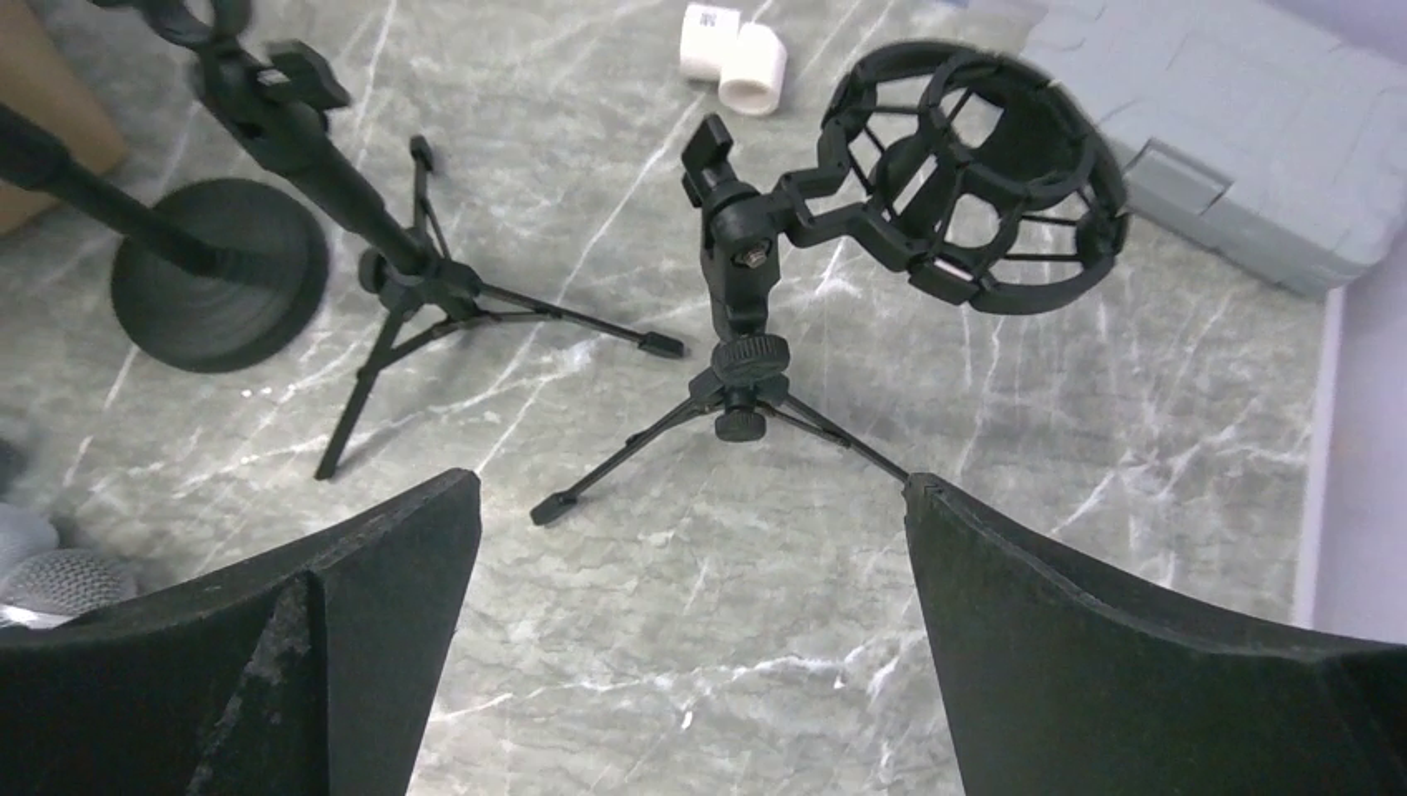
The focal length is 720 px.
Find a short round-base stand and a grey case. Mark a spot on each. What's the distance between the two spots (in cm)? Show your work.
Short round-base stand: at (213, 322), depth ≈ 36.8 cm
Grey case: at (1248, 111), depth ≈ 35.3 cm
Difference across the image ≈ 53.4 cm
Depth difference = 36.8 - 35.3 = 1.5 cm
Straight-line distance = √(difference across the image² + depth difference²) = √(53.4² + 1.5²) = 53.4 cm
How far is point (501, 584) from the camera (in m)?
0.348
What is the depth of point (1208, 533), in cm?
34.9
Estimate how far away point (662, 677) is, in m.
0.336
